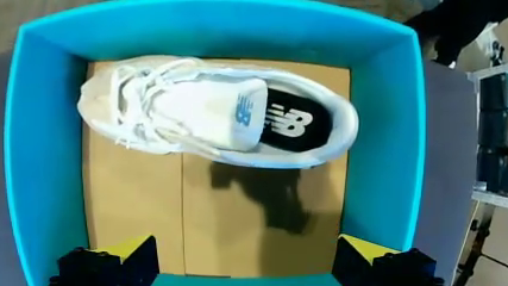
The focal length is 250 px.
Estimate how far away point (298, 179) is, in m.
0.30
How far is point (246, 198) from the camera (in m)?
0.30
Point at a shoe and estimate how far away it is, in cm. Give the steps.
Pixel: (243, 116)
Edge pixels: (212, 159), (224, 64)
Size in pixels = sqrt((224 - 212)**2 + (159 - 64)**2) = 96 px
Physical size ~ 7.6 cm
Distance = focal length * physical size / size in pixels = 250 * 7.6 / 96 = 19.8 cm
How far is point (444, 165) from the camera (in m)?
0.33
